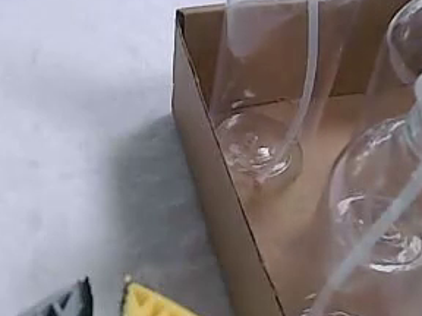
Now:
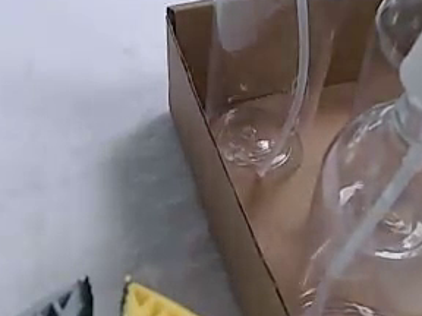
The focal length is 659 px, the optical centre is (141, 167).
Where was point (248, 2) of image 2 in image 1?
[260, 9]
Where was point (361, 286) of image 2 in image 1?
[358, 297]
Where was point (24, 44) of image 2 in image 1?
[29, 38]
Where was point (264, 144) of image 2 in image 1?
[265, 151]
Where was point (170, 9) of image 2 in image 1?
[180, 12]
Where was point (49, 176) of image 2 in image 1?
[49, 171]
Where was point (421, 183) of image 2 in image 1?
out of view
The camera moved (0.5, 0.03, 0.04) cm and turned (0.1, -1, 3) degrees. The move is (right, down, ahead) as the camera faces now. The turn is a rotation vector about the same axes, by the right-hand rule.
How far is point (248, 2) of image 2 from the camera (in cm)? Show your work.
Match in image 1: (260, 9)
Lens distortion: small
Without the rotation = (260, 9) rotated by (-0.1, 1, -3) degrees = (263, 3)
Shift in x = 263 - 248 = 15 px
Pixels from centre = 263 - 141 = 122 px
Depth = (focal length * move right - pixels from centre * move ahead) / shift = (659 * 0.5 - 122 * 0.04) / 15 = (329.5 - 4.88) / 15 = 324.62 / 15 = 21.6 cm
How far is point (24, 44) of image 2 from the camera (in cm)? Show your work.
Match in image 1: (29, 38)
Lens distortion: small
Without the rotation = (29, 38) rotated by (-0.1, 1, -3) degrees = (34, 45)
Shift in x = 34 - 24 = 10 px
Pixels from centre = 34 - 141 = -107 px
Depth = (focal length * move right - pixels from centre * move ahead) / shift = (659 * 0.5 - (-107) * 0.04) / 10 = (329.5 - (-4.28)) / 10 = 333.78 / 10 = 33.4 cm
